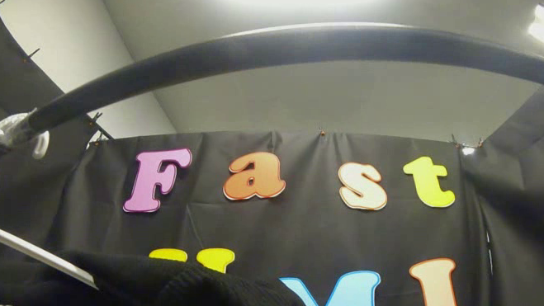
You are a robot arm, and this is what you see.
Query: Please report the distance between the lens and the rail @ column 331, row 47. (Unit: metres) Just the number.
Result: 0.086
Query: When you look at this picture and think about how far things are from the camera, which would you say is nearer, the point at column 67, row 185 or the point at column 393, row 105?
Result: point at column 67, row 185
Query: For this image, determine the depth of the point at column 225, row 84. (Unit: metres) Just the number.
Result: 2.614
